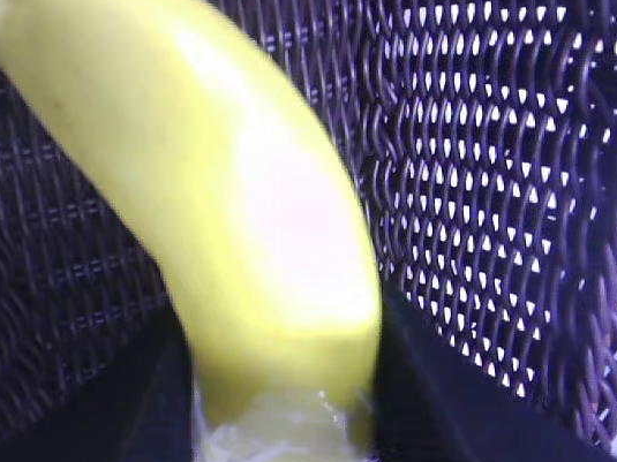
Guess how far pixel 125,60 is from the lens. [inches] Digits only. 3.0
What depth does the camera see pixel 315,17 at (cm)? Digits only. 22.9
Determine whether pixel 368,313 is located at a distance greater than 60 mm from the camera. Yes.
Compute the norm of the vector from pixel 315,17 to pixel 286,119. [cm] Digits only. 16.2
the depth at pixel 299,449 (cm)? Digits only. 9.9
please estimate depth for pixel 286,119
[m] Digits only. 0.083
